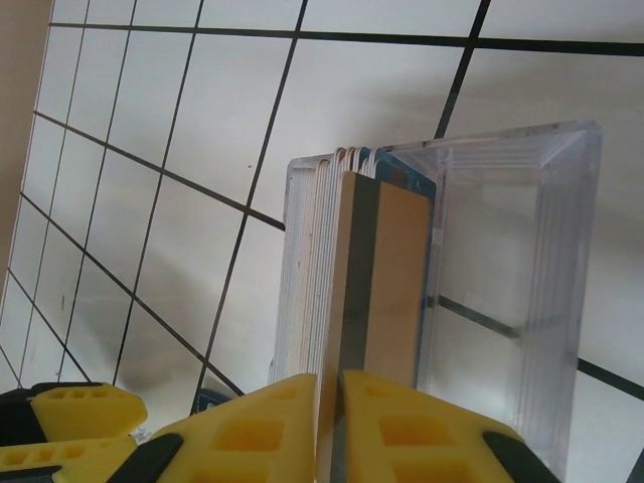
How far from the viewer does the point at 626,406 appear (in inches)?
4.81

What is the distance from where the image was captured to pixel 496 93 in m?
0.149

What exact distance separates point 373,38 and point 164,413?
0.268m

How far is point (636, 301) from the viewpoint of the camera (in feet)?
0.399

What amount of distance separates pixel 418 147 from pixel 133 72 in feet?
0.895

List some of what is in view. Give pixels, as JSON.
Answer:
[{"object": "clear card holder", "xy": [508, 282]}, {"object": "tan-gold credit card", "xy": [392, 272]}]

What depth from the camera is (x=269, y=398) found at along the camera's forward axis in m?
0.076

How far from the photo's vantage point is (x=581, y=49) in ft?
0.437

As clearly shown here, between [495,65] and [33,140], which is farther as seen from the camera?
[33,140]

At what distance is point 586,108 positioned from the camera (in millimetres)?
132

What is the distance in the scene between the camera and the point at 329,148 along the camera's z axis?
197mm

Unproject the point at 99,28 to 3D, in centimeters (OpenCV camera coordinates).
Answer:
(-20.9, -20.3, 36.9)

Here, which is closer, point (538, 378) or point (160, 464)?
point (160, 464)

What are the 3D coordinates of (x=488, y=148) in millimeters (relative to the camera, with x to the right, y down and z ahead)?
(61, -36, 144)

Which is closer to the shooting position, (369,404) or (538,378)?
(369,404)

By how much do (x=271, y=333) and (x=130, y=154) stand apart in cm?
20.5

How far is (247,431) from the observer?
7.1cm

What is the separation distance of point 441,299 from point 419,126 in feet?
0.239
